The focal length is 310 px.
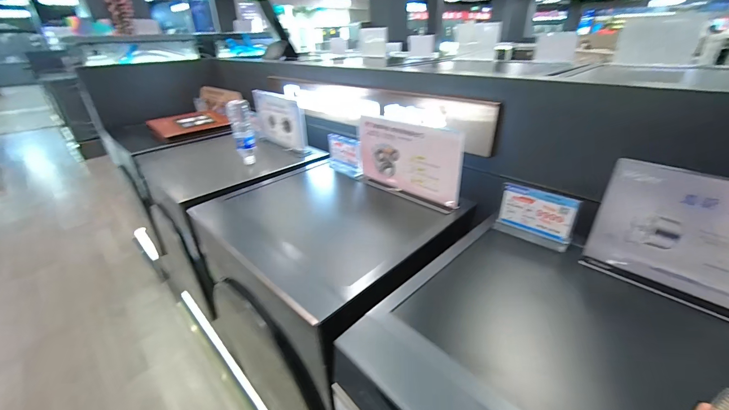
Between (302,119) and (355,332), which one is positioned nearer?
(355,332)

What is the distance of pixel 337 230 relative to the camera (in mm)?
1428

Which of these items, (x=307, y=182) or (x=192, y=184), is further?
(x=192, y=184)

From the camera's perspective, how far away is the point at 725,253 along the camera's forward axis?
49.5 cm

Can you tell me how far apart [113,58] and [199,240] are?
1621 millimetres

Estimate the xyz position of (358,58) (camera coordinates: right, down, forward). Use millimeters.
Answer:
(-37, -977, 2073)

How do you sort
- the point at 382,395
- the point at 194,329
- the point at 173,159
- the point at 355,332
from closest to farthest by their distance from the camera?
the point at 382,395
the point at 355,332
the point at 173,159
the point at 194,329

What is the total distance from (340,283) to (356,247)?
178 millimetres

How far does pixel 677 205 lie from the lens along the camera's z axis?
51.6cm

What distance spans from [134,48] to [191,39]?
15.00 inches

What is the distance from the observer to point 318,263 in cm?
143.9

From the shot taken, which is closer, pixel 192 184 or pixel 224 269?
pixel 224 269

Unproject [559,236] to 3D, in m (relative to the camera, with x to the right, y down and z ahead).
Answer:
(0.431, 0.069, 0.687)

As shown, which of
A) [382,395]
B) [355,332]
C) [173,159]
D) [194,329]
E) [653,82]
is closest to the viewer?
[382,395]

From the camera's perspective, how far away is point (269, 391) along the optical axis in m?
1.323

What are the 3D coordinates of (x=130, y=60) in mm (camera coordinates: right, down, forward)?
(-1463, -902, 1943)

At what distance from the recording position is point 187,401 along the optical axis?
1.554m

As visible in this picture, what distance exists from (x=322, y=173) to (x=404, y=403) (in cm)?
100.2

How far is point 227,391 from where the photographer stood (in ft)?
5.377

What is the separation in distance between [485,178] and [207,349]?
6.439 feet

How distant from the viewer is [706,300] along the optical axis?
0.525m

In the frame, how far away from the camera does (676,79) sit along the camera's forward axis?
100.5 centimetres

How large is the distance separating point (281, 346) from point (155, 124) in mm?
1422
